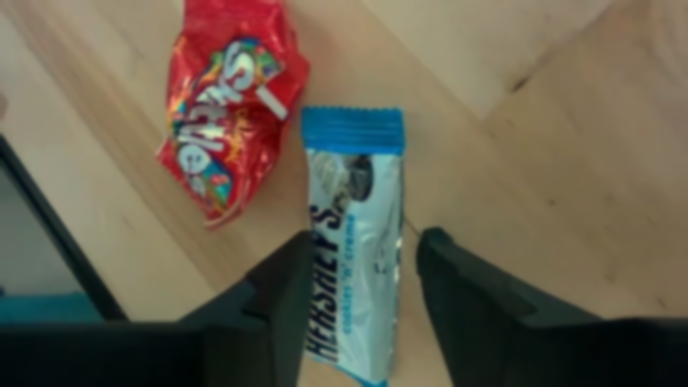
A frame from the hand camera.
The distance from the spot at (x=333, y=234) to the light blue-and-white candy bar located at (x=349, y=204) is 1.0 cm.
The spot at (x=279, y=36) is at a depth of 9.4 cm.
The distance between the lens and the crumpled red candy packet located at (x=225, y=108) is 9.6 cm.
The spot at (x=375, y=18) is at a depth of 10.2 cm.
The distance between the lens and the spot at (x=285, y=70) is 9.4 cm.
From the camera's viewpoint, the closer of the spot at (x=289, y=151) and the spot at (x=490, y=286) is the spot at (x=490, y=286).
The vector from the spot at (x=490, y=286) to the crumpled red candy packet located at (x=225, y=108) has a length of 7.9 cm.
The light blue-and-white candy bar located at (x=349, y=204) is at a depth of 9.5 cm.
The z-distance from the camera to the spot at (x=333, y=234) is 9.8 cm.
